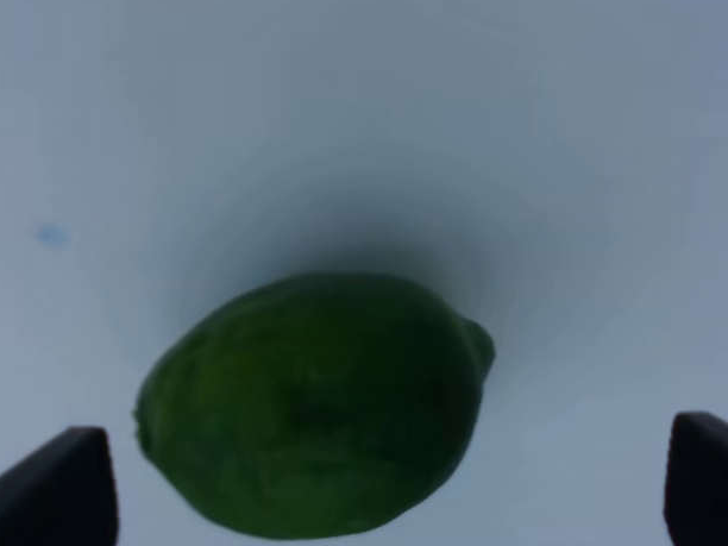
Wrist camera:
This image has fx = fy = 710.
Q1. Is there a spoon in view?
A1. No, there isn't.

Q2. From the camera's point of view, is the green fruit at pixel 313,402 or the point at 635,246 farther away?
A2. The point at 635,246.

Q3. Please compare the point at 319,100 and the point at 25,513 and say which is nearer to the camera.
A3. The point at 25,513.

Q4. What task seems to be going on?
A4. Picking up a green fruit

Q5. How much greater is the camera distance to the point at 617,111 than to the point at 22,495?
A5. About 11.2 centimetres.

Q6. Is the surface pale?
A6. Yes, it's pale.

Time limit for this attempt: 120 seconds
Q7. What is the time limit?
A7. 120 seconds

Q8. How much distance separates the camera from the point at 130,246?
A8. About 20.9 centimetres.

